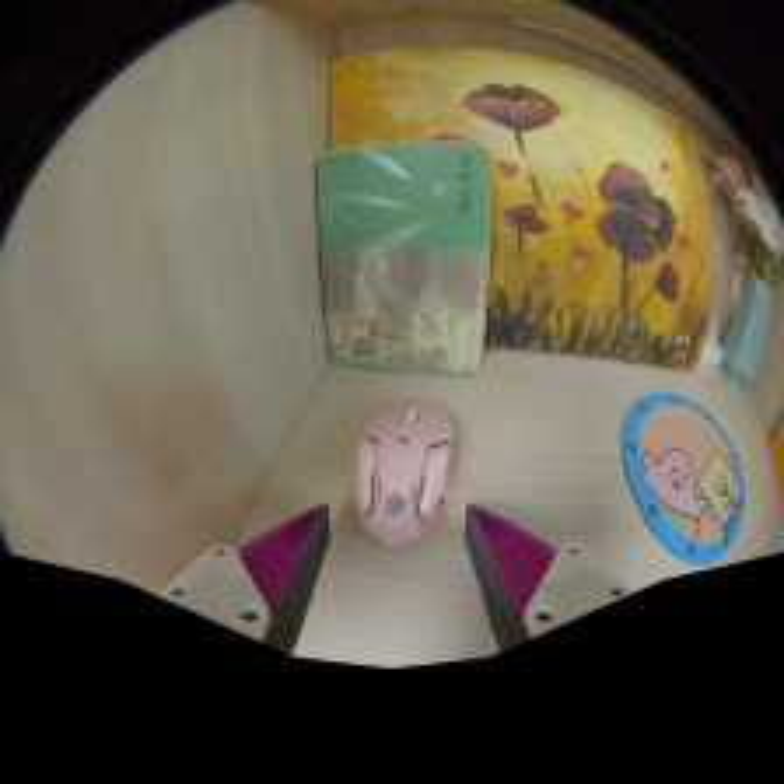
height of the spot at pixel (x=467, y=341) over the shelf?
roughly 0.04 m
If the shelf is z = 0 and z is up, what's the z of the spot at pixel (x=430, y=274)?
roughly 0.10 m
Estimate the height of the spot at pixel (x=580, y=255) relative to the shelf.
roughly 0.12 m
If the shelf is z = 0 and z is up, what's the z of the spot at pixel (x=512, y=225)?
roughly 0.14 m
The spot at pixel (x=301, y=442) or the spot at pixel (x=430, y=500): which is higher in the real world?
the spot at pixel (x=430, y=500)
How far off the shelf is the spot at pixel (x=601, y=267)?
roughly 0.11 m
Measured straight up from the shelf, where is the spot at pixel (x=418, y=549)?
roughly 0.00 m
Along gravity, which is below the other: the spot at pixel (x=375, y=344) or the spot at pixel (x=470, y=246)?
the spot at pixel (x=375, y=344)
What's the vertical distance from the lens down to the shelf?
roughly 0.20 m
